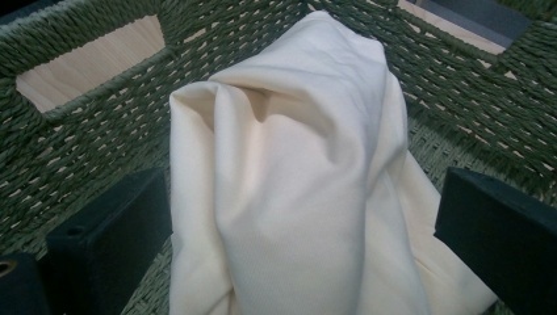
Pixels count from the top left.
(1) Which has more distance from the camera: the surface at (428, 66) or the surface at (247, 96)?
Solution: The surface at (428, 66)
(2) Which has more distance from the camera: the surface at (202, 293) or the surface at (187, 138)?
Solution: The surface at (187, 138)
(3) Checking: how far is the surface at (288, 54) from my camera right now? Don't use digits.
Solution: One hundred fifty-two millimetres
(4) Could you tell me how far apart the surface at (288, 54) and the surface at (427, 225) really are? Don't use digits.
Solution: One hundred thirty-one millimetres
(5) what depth is the surface at (427, 225) at
Don't use digits.
Solution: One hundred seventy-four millimetres
(6) Distance from camera to the surface at (531, 45): does it exceed 300 millimetres?
Solution: No
(7) If I drew a straight line from the surface at (187, 138) to the surface at (531, 45), how long would it be? Don't use digits.
Solution: Two hundred ten millimetres
